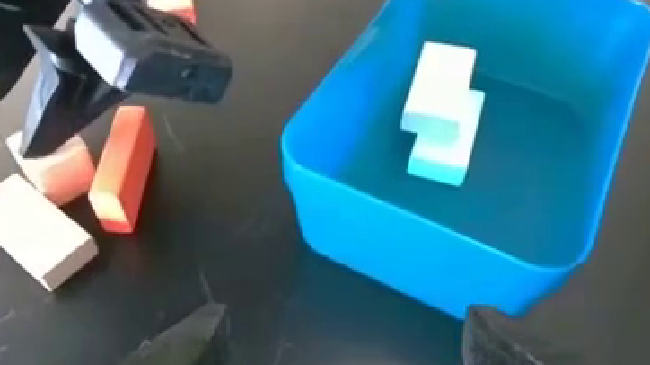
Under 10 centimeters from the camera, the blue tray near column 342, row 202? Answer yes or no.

No

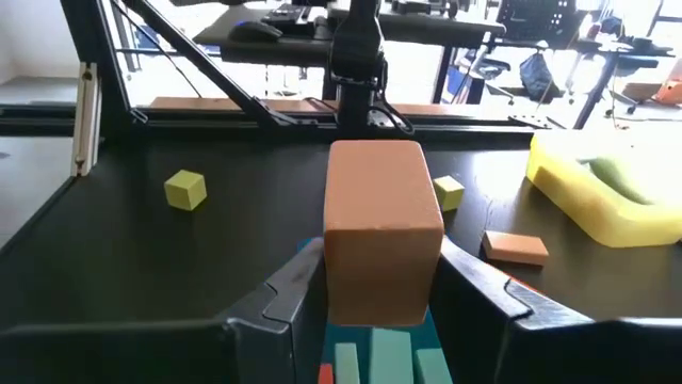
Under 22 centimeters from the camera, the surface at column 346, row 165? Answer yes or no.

Yes

